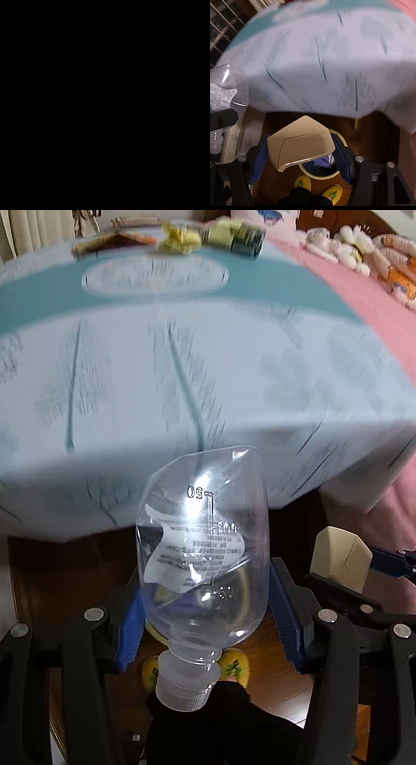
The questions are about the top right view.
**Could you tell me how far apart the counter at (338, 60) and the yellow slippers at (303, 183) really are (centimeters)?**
I'd say 73.1 cm.

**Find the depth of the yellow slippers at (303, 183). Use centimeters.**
Roughly 60.3 cm from the viewpoint.

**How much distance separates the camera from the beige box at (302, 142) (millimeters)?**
It's 102 mm away.

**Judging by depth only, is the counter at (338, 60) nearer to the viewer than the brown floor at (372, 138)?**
yes

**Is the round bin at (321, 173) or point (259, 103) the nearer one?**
Point (259, 103) is in front.

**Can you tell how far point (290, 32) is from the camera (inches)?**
About 8.4 in from the camera.

